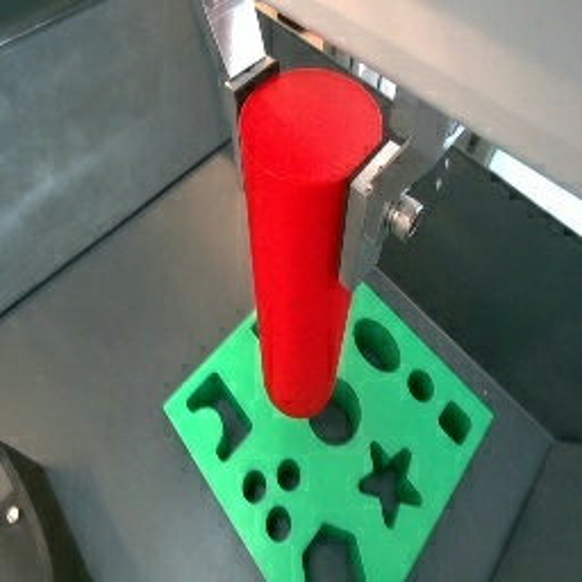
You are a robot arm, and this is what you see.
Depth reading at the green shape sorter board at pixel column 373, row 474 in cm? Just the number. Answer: 36.5
